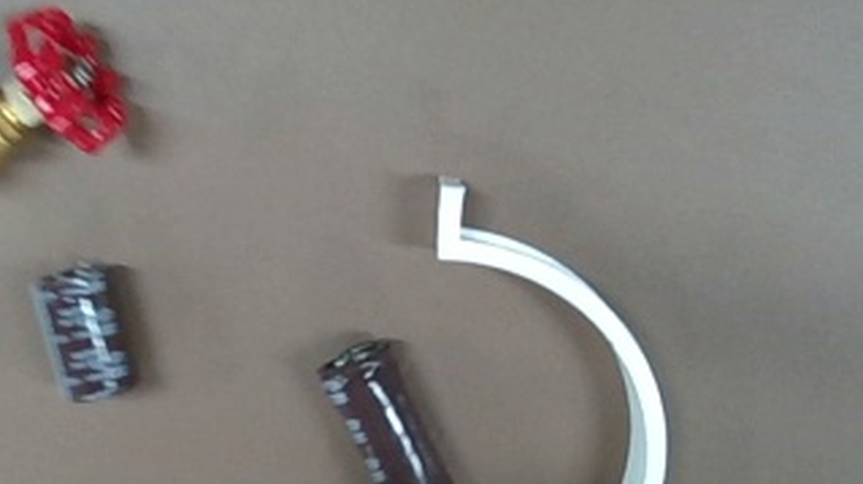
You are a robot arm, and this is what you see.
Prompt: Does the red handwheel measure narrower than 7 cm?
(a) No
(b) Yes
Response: (b) Yes

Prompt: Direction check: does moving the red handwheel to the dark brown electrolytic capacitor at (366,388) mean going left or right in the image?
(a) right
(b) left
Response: (a) right

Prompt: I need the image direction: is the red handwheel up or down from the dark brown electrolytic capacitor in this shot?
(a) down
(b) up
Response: (b) up

